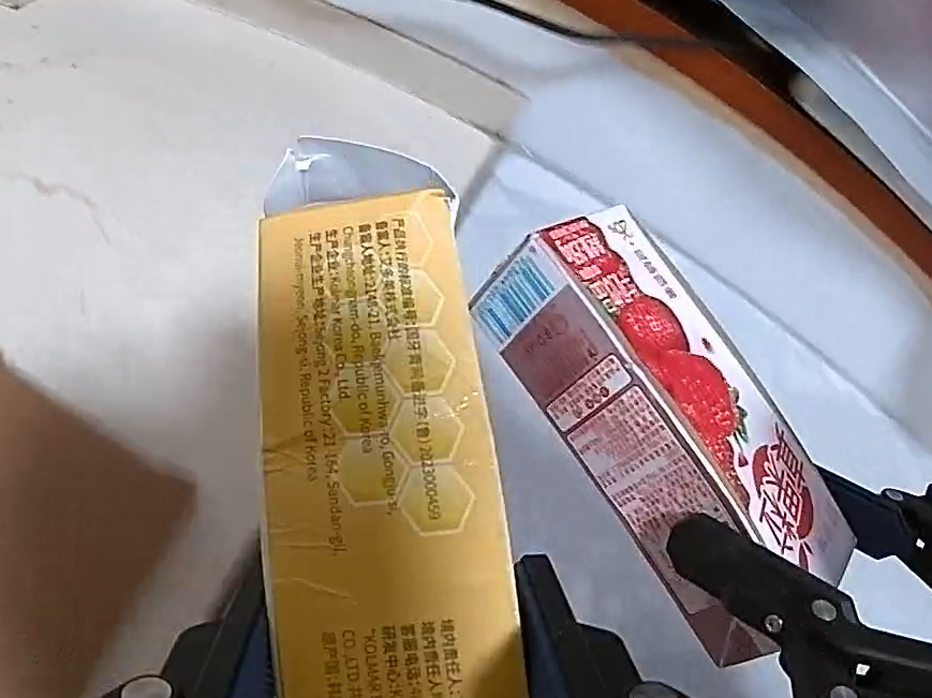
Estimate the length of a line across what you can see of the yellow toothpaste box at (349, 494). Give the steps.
Physical span ≈ 3.6 cm
Edges: (261, 503), (500, 479)
Span in the image = √((500 − 261)² + (503 − 479)²) = 240 px
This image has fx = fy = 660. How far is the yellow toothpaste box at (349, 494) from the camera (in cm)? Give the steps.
Distance from the camera = focal length × physical span ÷ span in the image = 660 × 3.6 ÷ 240 = 9.9 cm
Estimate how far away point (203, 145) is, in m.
0.362
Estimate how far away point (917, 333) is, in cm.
37.5
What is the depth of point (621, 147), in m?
0.400
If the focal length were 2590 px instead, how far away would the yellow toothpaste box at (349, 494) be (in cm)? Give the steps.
Distance from the camera = focal length × physical span ÷ span in the image = 2590 × 3.6 ÷ 240 = 38.9 cm
